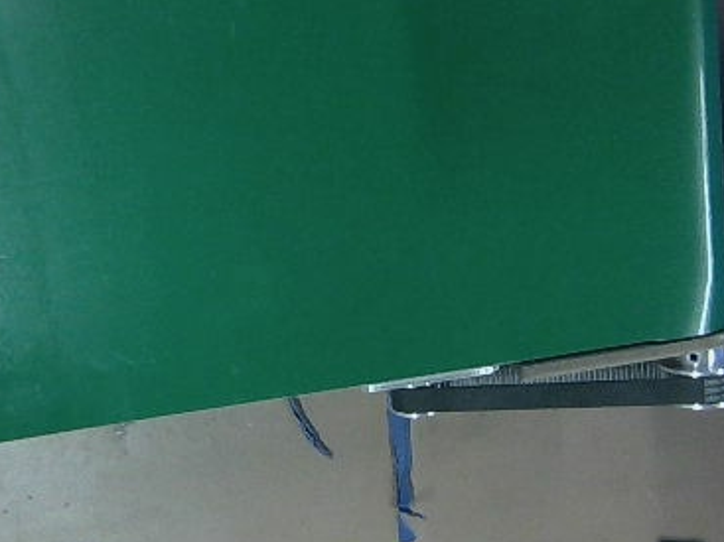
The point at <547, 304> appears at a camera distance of 32 cm.
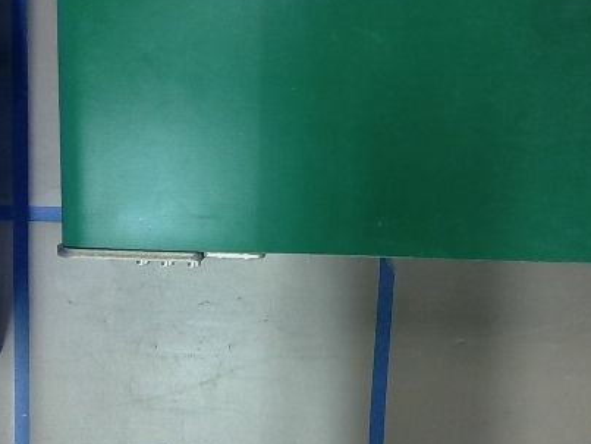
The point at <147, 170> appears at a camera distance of 38 cm.
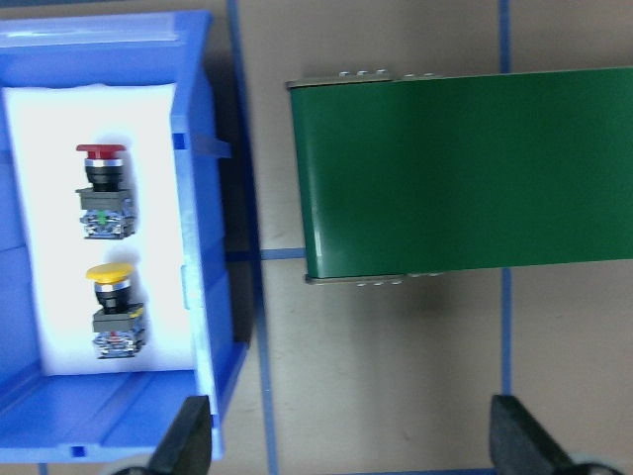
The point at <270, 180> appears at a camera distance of 43 cm.
